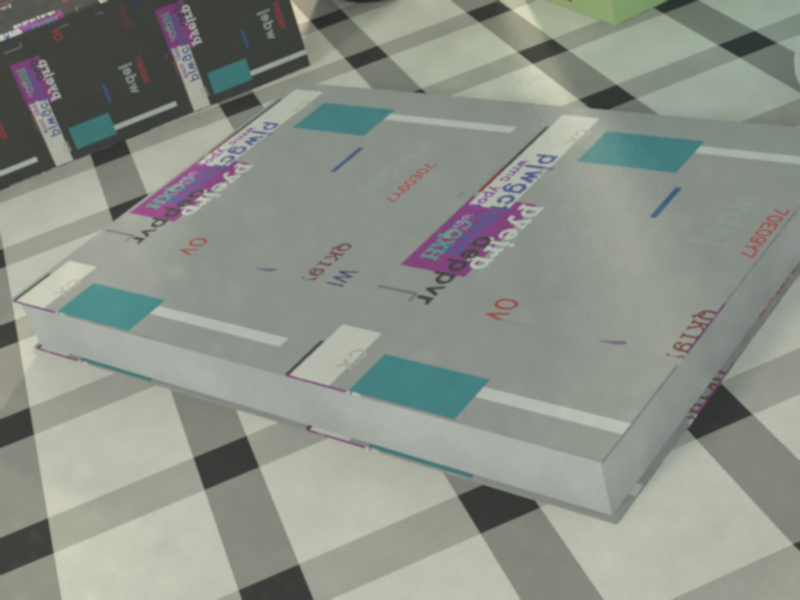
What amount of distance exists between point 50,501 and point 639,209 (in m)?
0.186

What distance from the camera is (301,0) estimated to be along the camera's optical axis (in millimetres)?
664

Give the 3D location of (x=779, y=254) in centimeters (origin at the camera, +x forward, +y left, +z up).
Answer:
(36.9, -10.4, 1.2)

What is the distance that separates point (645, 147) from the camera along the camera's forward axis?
41.6cm

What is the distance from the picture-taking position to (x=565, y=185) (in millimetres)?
409

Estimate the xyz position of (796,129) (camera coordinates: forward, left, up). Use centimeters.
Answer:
(40.2, -11.8, 5.1)

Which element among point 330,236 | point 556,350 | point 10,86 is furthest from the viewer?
point 10,86

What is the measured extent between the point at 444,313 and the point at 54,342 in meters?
0.145

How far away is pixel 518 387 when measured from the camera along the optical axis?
0.333m

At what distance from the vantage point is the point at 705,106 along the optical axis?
1.546 feet

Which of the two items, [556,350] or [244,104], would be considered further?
[244,104]

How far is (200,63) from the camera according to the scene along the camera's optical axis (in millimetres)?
571

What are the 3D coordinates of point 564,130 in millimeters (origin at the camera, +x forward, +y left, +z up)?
(439, -54, 55)

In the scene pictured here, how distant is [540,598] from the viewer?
30.2 centimetres

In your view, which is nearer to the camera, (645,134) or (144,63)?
(645,134)

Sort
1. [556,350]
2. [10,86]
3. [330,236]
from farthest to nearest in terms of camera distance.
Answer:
[10,86], [330,236], [556,350]

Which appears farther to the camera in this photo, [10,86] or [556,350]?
[10,86]

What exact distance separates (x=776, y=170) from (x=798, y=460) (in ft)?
0.337

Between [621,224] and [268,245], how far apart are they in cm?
11.2

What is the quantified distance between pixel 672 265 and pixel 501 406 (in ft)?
0.221

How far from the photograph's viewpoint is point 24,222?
1.746 ft

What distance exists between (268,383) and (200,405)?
3.3 centimetres

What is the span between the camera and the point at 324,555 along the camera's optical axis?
33.1cm
